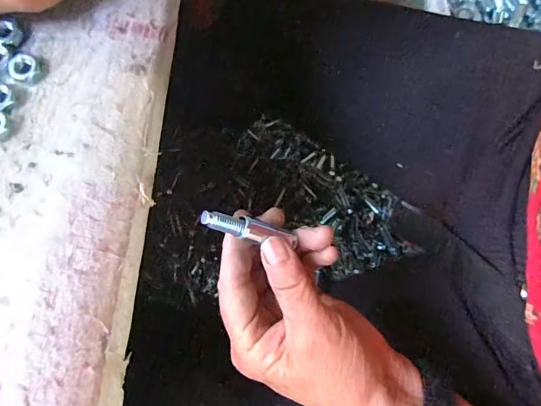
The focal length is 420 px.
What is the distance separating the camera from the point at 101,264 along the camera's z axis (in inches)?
8.59

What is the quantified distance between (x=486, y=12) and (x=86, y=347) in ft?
2.06

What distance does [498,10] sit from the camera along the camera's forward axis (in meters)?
0.57

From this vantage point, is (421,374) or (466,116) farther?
(466,116)

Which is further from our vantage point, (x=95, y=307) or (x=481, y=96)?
(x=481, y=96)

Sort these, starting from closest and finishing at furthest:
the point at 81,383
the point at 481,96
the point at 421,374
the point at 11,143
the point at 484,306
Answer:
the point at 81,383, the point at 11,143, the point at 421,374, the point at 484,306, the point at 481,96

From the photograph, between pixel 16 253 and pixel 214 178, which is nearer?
pixel 16 253

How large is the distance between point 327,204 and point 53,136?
462 mm

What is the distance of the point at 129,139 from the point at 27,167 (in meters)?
0.06

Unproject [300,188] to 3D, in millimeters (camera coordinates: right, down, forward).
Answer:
(45, -22, 644)

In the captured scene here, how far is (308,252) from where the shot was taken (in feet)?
0.80

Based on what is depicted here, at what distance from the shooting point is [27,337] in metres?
0.20

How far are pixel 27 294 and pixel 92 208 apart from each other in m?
0.05

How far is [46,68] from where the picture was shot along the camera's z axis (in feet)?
0.79

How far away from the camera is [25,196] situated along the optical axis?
223mm

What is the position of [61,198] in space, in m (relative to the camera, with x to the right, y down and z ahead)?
(-0.113, -0.003, 0.221)

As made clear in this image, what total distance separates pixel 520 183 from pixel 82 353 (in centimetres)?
32.7

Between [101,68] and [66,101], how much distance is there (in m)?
0.03

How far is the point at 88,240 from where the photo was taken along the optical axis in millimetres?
218

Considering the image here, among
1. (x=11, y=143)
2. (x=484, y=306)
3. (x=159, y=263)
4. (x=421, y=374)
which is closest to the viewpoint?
(x=11, y=143)

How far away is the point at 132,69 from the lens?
23.6cm

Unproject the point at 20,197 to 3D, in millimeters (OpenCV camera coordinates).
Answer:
(-137, -3, 223)

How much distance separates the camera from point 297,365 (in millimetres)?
216
